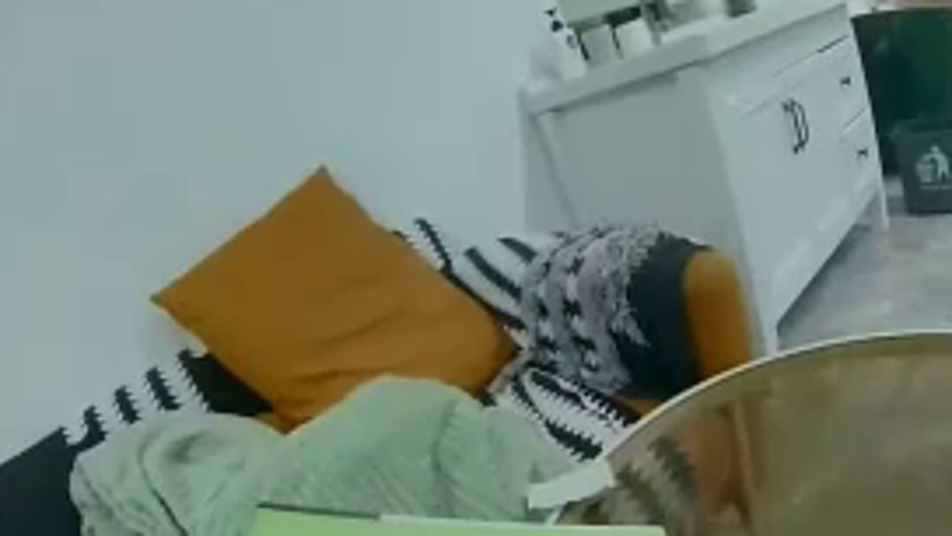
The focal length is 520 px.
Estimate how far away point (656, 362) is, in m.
0.687
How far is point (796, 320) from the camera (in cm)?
127.8
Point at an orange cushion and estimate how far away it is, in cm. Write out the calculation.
Location: (309, 303)
Endpoints: (266, 399), (407, 248)
Span in pixels = √((407 − 266)² + (399 − 248)²) = 207 px
Real span ≈ 35.5 cm
Depth = focal length × real span ÷ span in pixels = 520 × 35.5 ÷ 207 = 89.2 cm
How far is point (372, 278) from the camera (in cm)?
88.7
